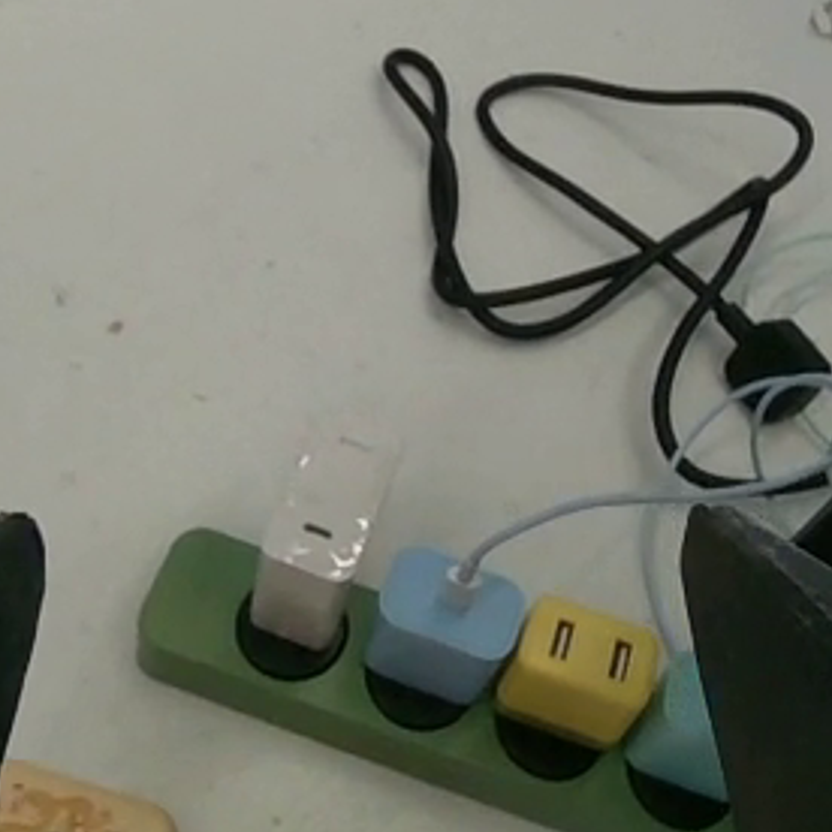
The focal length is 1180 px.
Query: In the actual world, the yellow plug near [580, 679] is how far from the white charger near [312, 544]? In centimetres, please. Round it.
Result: 9
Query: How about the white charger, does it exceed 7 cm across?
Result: No.
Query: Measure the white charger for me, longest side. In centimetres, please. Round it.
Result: 7
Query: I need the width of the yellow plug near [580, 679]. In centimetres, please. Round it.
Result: 4
